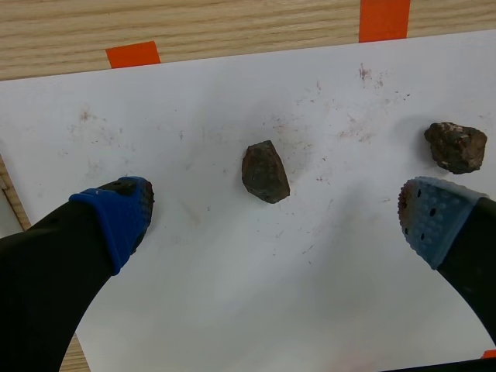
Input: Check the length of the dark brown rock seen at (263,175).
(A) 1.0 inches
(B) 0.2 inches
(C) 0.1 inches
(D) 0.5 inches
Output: A
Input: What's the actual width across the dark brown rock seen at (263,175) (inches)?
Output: 0.7 inches
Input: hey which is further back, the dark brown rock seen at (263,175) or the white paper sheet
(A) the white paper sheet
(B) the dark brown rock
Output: A
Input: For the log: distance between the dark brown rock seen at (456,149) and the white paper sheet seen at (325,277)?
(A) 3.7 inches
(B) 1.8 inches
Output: A
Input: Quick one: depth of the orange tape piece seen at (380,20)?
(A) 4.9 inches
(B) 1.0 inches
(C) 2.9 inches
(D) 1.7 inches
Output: A
